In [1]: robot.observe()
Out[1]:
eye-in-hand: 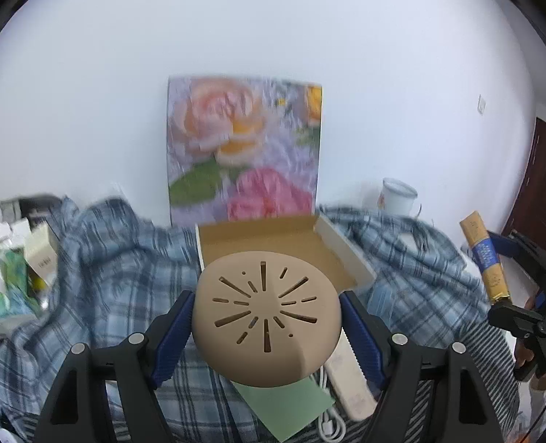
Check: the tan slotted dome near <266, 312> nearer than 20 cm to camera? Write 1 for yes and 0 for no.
1
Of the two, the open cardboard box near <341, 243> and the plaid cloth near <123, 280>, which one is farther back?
The open cardboard box
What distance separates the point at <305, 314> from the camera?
~9.7 cm
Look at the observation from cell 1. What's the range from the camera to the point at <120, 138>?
~33.3 cm
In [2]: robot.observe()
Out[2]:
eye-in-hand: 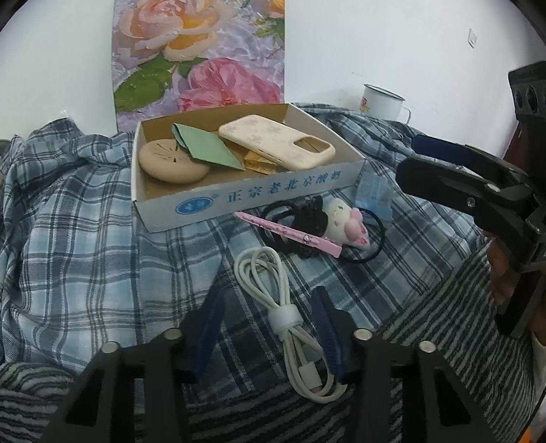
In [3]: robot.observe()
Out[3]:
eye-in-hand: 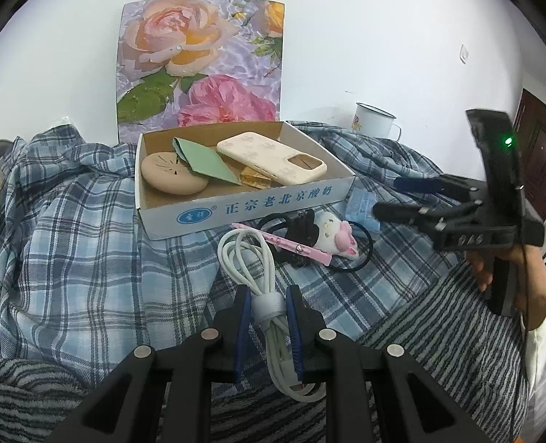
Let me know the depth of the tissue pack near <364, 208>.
~22.1 cm
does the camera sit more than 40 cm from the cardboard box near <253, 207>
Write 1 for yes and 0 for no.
0
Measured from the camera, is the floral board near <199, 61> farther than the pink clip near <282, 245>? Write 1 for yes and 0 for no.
1
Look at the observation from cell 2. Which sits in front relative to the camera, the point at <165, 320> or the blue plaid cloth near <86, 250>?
The point at <165, 320>
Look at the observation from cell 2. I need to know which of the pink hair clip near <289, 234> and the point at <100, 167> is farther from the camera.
The point at <100, 167>
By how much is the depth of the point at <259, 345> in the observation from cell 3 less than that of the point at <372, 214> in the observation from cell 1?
36.1 cm
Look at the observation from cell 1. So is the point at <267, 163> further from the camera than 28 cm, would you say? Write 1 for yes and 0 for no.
1
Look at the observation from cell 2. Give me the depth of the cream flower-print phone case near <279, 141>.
~25.0 cm
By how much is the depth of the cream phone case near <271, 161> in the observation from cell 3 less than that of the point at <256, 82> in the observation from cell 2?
7.0 cm
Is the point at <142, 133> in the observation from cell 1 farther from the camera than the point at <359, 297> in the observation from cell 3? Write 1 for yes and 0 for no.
1
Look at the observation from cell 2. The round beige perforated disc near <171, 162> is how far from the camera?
~19.6 cm
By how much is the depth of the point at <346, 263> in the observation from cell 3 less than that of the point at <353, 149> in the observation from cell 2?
4.6 cm
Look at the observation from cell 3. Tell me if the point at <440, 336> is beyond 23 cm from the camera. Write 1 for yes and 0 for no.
0
